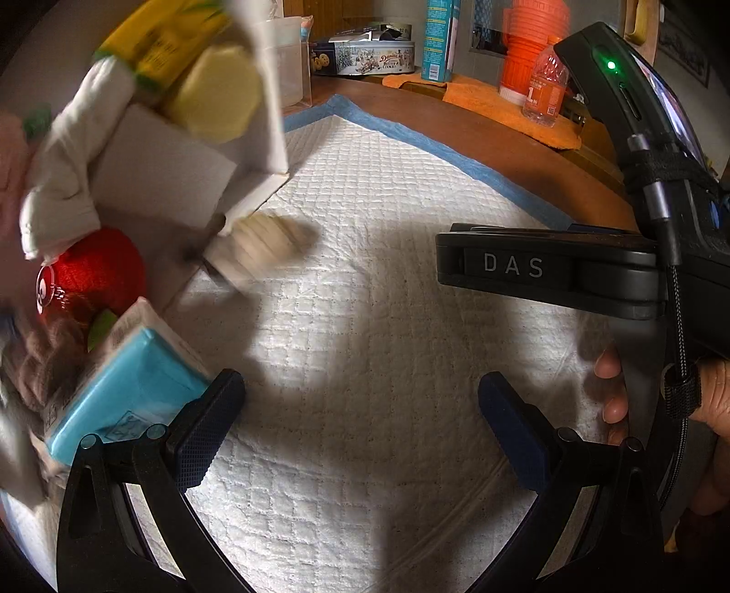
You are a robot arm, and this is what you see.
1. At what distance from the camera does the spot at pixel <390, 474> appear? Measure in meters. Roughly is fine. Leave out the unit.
0.09
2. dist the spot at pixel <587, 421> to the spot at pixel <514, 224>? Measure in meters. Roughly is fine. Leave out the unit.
0.14
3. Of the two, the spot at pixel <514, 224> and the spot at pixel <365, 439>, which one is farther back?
spot at pixel <514, 224>
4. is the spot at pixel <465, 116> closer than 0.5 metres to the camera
yep
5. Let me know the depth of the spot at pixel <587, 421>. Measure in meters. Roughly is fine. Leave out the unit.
0.10
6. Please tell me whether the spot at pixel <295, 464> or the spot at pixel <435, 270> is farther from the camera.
spot at pixel <435, 270>
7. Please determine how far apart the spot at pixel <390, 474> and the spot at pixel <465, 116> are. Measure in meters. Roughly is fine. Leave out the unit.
0.41
